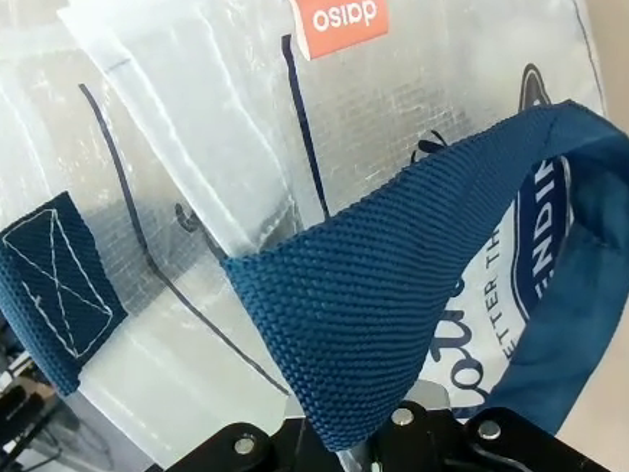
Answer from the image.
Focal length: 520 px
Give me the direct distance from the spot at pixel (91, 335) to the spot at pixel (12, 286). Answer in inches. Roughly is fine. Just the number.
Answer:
1
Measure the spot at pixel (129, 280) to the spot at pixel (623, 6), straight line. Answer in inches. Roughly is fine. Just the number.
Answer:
12
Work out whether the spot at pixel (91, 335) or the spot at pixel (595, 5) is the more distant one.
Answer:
spot at pixel (595, 5)
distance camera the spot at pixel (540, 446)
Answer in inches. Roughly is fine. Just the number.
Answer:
4
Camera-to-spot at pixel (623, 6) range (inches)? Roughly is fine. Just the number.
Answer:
10
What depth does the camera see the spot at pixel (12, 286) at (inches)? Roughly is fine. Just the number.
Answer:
4
